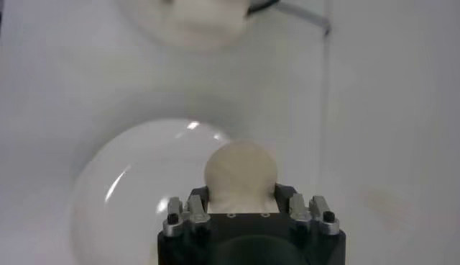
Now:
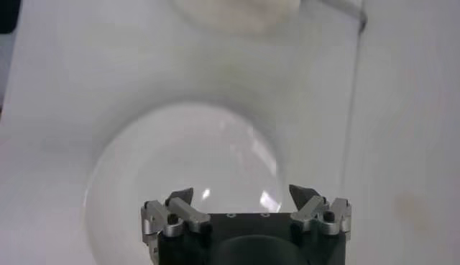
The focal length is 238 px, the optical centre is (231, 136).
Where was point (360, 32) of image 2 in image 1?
[325, 38]
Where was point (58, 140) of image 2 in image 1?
[45, 156]
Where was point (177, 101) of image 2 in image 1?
[154, 113]
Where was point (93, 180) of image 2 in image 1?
[78, 190]
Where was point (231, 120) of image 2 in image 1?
[205, 128]
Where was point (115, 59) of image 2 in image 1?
[94, 79]
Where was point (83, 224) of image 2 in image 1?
[71, 231]
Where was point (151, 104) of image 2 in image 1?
[129, 117]
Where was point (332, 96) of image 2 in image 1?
[302, 99]
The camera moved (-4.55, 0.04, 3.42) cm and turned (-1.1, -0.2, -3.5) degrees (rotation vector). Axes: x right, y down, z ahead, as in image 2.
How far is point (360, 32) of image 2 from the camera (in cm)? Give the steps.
In image 1: (325, 38)
Lens distortion: small
With the camera's turn undone = (325, 38) rotated by (1.1, 0.2, 3.5) degrees = (333, 38)
Parallax in x = 333 - 360 = -27 px
Pixels from centre = 333 - 231 = 102 px
Depth = (focal length * move right - pixels from centre * move ahead) / parallax = (238 * (-4.55) - 102 * 3.42) / (-27) = (-1082.9 - 348.84) / (-27) = -1431.74 / (-27) = 53.0 cm
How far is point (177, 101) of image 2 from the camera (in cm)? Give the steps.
In image 1: (154, 113)
Lens distortion: small
With the camera's turn undone = (154, 113) rotated by (1.1, 0.2, 3.5) degrees = (156, 104)
Parallax in x = 156 - 177 = -21 px
Pixels from centre = 156 - 231 = -75 px
Depth = (focal length * move right - pixels from centre * move ahead) / parallax = (238 * (-4.55) - (-75) * 3.42) / (-21) = (-1082.9 - (-256.5)) / (-21) = -826.4 / (-21) = 39.4 cm
